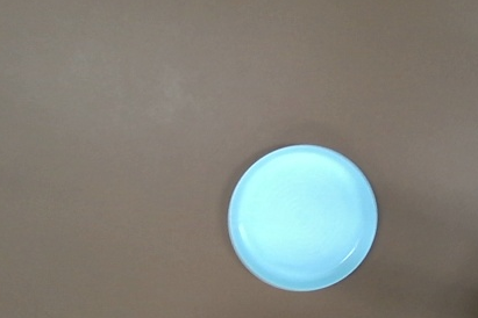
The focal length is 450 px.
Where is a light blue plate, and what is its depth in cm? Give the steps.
Position in the image: (302, 208)
Opposite edges: (228, 218), (377, 218)
Size in the image = 377 - 228 = 149 px
Real size ≈ 18.8 cm
Depth = focal length × real size / size in the image = 450 × 18.8 / 149 = 56.8 cm
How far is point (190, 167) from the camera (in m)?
0.58
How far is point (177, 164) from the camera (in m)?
0.58
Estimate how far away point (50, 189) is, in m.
0.58
